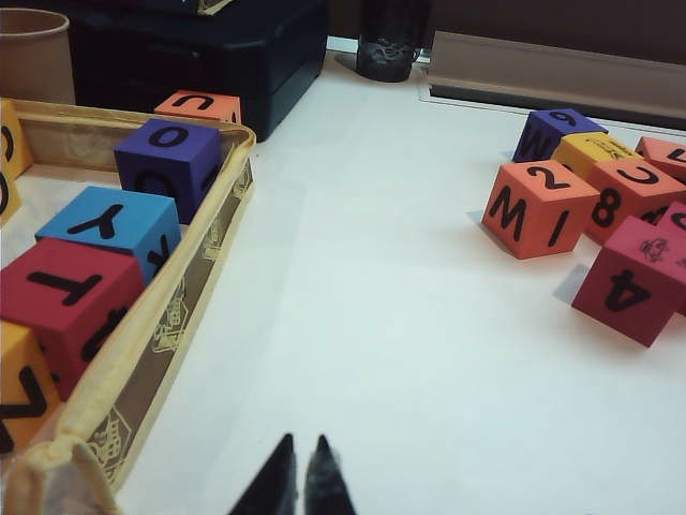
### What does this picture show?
A robot gripper's view of a white tabletop with colourful letter and number blocks, some inside a clear-sided case with yellowish edging on the left and others grouped on the right.

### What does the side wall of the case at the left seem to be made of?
Clear, flexible plastic

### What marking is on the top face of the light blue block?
The top of the light blue block has a black letter Y on it.

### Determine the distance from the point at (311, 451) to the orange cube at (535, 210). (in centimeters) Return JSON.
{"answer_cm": 21.6}

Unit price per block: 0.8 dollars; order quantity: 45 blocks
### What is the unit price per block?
The unit price is 0.8 dollars per block.

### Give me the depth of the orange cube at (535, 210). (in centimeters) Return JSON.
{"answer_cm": 33.0}

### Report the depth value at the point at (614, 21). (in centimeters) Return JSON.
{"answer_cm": 64.7}

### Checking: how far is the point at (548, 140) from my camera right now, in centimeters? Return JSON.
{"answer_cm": 43.7}

